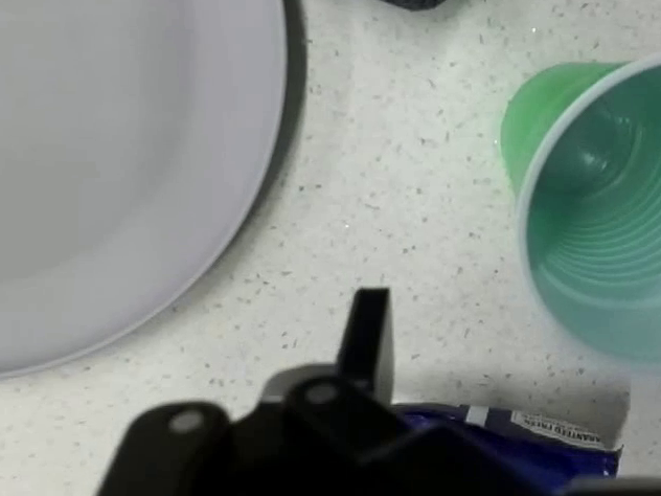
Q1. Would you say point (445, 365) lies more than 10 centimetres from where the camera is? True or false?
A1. true

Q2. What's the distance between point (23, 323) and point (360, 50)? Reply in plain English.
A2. From point (23, 323) to point (360, 50) it is 17.0 centimetres.

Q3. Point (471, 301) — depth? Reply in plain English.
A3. The estimated depth of point (471, 301) from the camera is 32.8 centimetres.

